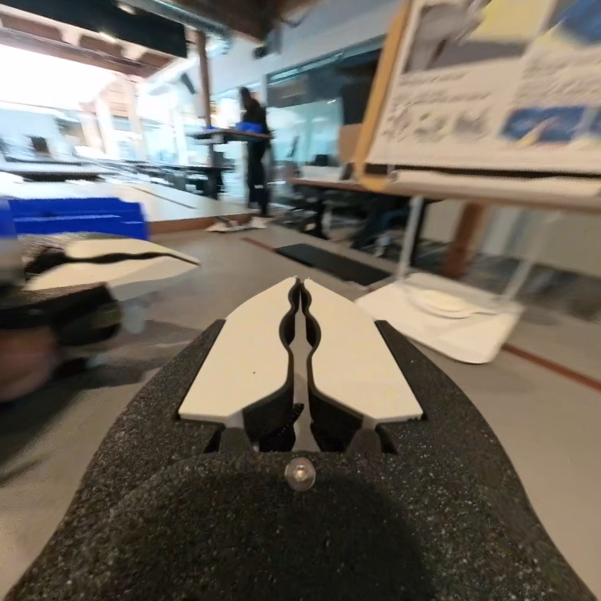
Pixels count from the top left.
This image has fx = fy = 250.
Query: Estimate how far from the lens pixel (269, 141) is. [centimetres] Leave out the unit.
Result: 327.8
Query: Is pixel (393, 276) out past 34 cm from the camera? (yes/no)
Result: Yes.
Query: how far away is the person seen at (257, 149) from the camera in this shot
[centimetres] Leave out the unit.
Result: 328.3
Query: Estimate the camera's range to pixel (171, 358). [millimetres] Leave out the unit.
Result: 248
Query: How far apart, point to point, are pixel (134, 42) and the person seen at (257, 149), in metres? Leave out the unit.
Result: 2.785
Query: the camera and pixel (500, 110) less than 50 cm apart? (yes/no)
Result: Yes.
